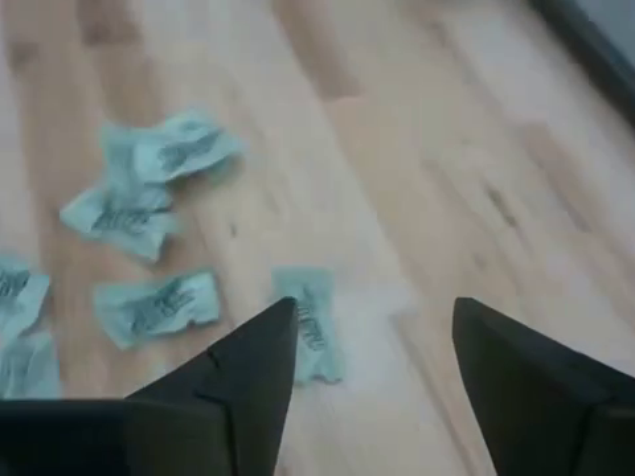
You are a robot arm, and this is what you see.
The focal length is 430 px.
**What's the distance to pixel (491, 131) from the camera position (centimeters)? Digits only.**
29.9

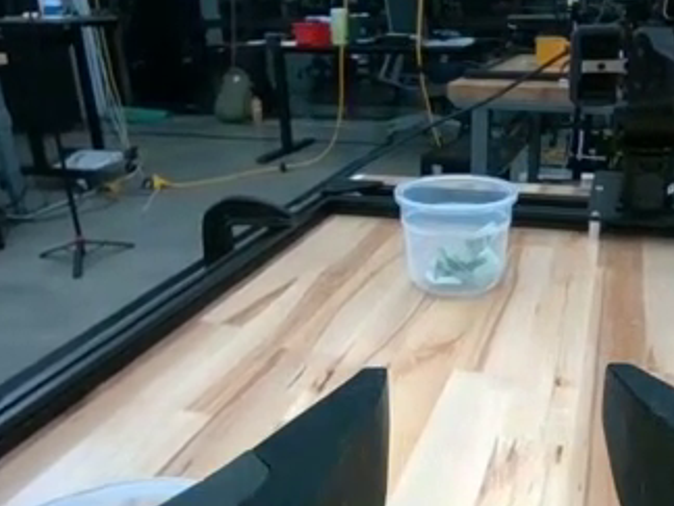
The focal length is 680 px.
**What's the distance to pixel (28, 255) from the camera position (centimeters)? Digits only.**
330.0

